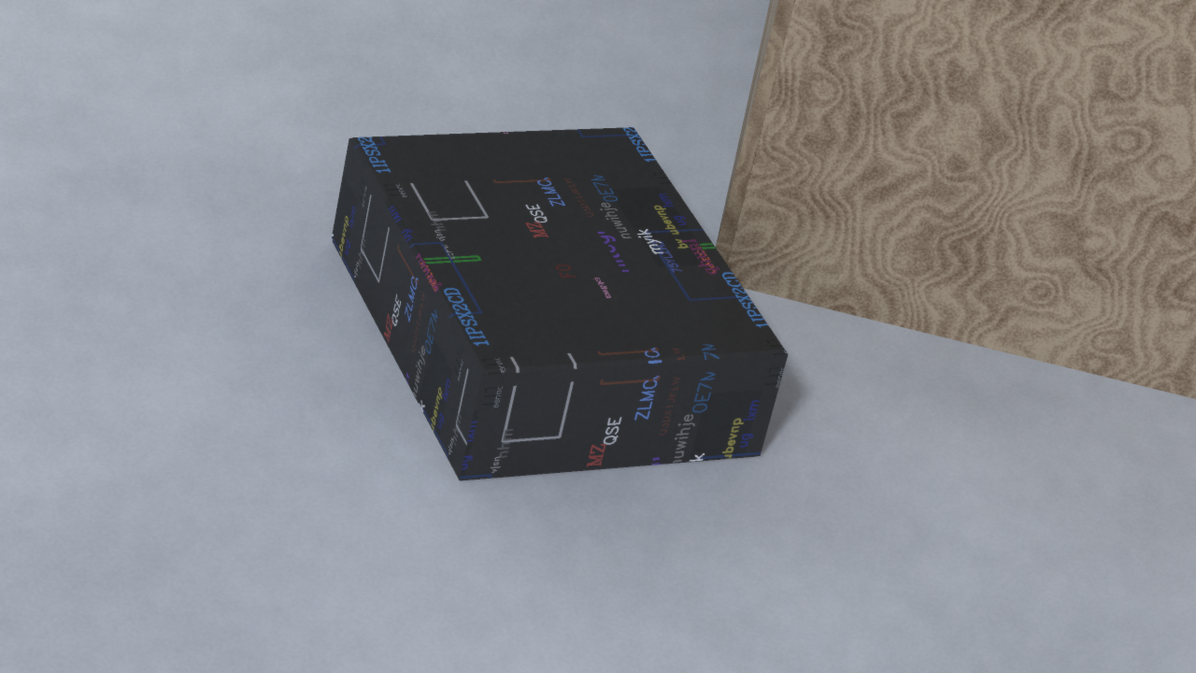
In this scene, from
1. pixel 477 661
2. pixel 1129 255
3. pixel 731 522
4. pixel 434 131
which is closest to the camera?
pixel 477 661

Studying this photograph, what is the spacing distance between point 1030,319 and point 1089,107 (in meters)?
0.058

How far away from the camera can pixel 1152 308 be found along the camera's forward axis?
772mm

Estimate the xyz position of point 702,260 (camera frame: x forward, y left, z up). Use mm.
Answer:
(736, -23, 17)

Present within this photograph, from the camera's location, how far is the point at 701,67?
870mm

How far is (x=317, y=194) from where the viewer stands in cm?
78.3

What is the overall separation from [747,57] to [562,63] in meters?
0.054

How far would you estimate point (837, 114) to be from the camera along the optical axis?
757 mm

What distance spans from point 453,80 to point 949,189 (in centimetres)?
14.4

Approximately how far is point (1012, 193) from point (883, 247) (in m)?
0.034

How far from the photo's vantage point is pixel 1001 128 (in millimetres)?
752

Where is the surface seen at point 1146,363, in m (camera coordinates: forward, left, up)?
(0.781, -0.130, -0.006)

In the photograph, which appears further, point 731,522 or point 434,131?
point 434,131

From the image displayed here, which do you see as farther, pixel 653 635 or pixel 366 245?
pixel 366 245

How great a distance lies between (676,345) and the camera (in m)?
0.707

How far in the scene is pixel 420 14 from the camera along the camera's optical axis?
864mm

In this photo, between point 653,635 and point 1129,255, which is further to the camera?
point 1129,255

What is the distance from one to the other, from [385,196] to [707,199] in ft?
0.364

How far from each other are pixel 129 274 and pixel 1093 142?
220mm

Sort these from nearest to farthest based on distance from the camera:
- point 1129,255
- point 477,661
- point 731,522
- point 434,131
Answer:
1. point 477,661
2. point 731,522
3. point 1129,255
4. point 434,131

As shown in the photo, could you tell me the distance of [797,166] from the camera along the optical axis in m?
0.766

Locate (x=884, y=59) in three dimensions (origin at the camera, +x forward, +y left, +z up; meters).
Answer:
(0.747, -0.065, 0.063)

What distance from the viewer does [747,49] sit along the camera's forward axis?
883 mm
